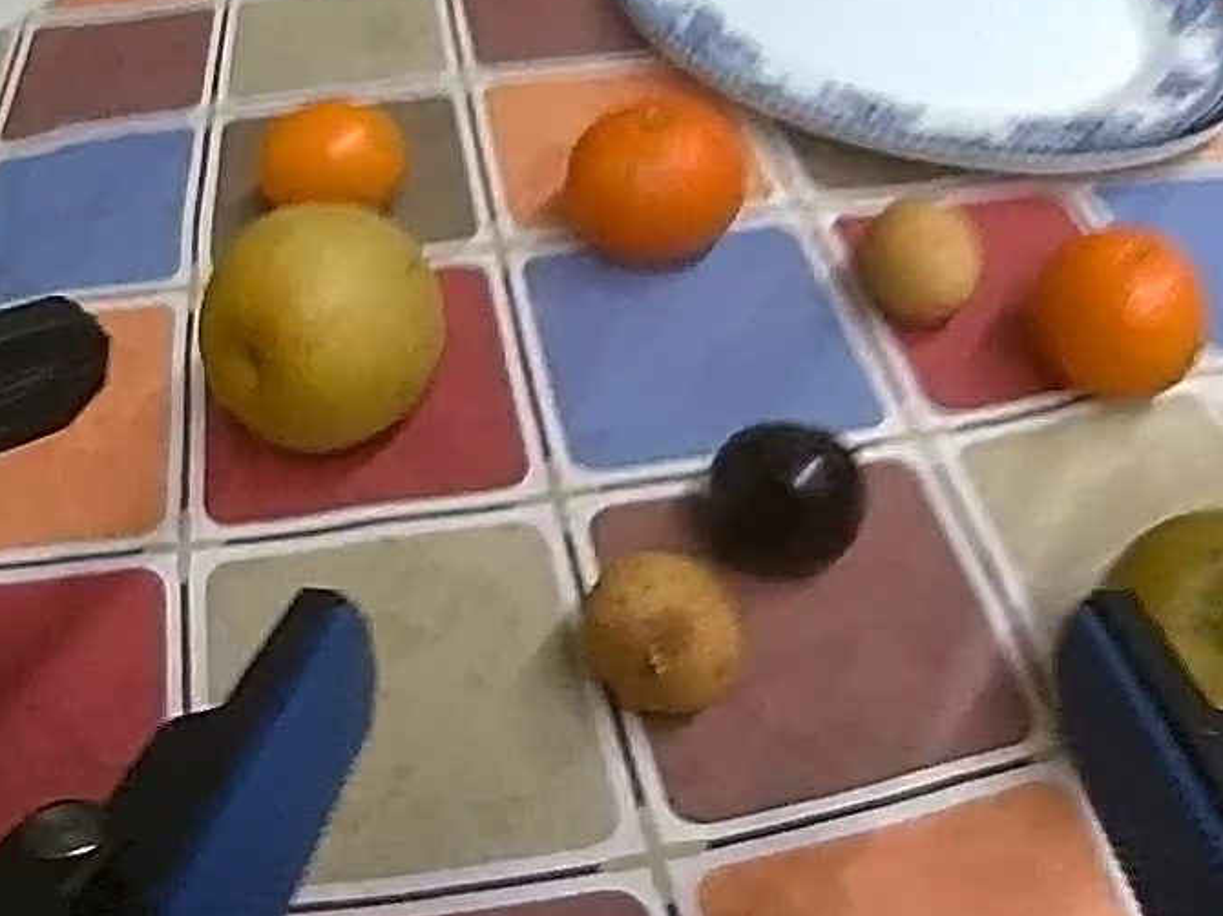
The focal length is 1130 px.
Q1. If this image were rotated 180 degrees, on which side of the plum would the yellow pear be, right or left?
(A) left
(B) right
A1. B

Q2. If we want the yellow pear and the brown fruit at pixel <663, 632> less likely to touch, which way should the brown fruit at pixel <663, 632> be nudged sideways in the picture, right or left?
(A) left
(B) right
A2. B

